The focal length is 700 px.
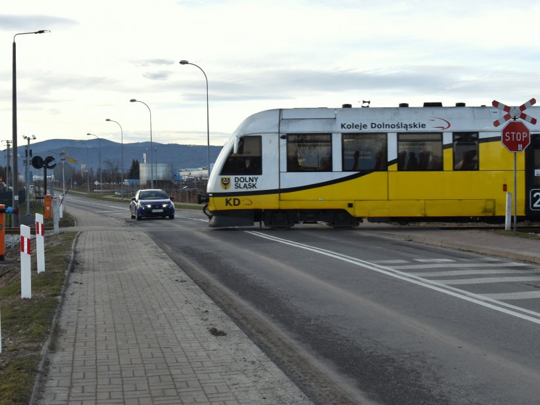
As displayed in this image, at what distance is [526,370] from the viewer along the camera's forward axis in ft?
20.4

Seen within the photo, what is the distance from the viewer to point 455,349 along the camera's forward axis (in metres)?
7.01

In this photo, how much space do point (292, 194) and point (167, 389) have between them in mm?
16718

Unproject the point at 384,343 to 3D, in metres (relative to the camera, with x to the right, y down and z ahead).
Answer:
(1.19, 1.47, 7.30)

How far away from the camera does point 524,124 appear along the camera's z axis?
20583 mm

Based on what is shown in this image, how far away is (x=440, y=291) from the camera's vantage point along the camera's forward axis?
1040 centimetres

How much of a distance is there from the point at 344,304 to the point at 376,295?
0.88 meters

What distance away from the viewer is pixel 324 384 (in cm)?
587

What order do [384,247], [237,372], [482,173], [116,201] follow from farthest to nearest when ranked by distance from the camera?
[116,201] > [482,173] > [384,247] > [237,372]

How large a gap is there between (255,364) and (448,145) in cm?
1698

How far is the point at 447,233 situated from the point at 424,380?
14052 millimetres

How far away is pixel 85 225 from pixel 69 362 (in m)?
24.3

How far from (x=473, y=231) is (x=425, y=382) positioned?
14889 mm

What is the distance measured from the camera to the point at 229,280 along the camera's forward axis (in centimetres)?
1193

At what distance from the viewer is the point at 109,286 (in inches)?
436

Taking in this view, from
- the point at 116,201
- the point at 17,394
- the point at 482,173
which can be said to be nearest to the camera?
the point at 17,394

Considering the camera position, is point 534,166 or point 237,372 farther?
point 534,166

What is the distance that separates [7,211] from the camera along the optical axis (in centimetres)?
1411

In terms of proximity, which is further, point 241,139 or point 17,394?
point 241,139

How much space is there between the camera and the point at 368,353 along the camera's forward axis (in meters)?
6.94

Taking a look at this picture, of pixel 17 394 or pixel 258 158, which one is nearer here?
pixel 17 394

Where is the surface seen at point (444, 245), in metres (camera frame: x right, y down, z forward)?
(4.22, 1.03, 17.05)

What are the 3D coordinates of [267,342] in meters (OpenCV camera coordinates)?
(-0.03, 1.49, 7.42)
